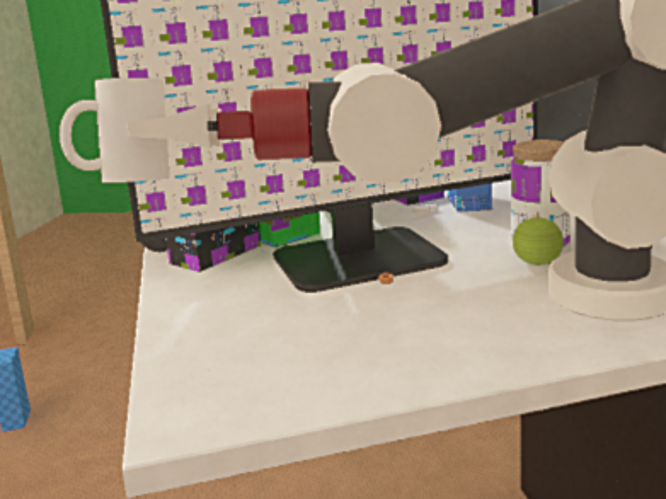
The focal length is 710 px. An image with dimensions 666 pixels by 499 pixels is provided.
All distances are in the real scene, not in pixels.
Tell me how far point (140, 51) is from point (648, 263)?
637mm

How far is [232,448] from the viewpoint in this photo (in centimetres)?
62.9

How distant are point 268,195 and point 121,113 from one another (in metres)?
0.281

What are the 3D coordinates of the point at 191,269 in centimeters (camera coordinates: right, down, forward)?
(-20.1, 2.7, 102.9)

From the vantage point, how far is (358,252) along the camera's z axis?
1.017m

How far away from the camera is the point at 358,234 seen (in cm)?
101.3

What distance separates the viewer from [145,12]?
82.6 centimetres

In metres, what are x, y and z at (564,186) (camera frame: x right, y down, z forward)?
(0.265, -0.072, 0.804)

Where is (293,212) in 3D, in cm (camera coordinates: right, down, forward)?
(-5.3, -5.1, 96.2)

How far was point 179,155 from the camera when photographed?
0.891 metres

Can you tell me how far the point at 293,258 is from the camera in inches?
40.05

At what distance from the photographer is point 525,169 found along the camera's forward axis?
0.960 m

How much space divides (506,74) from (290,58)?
31.0 centimetres

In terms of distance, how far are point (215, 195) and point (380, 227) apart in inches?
12.75

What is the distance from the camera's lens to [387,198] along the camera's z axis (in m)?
1.000

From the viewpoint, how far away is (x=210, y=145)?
0.689 metres
